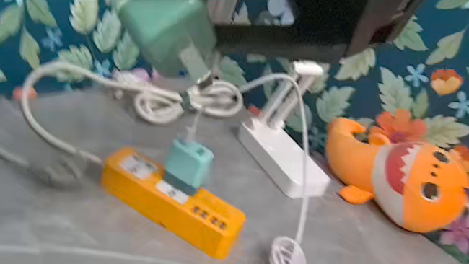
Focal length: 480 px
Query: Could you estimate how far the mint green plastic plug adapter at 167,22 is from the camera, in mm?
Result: I'd estimate 151 mm.
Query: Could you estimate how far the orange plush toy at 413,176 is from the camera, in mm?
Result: I'd estimate 623 mm.
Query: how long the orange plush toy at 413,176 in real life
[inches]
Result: It comes to about 7.5 in.
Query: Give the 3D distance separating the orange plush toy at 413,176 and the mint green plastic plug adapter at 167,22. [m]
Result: 0.542 m
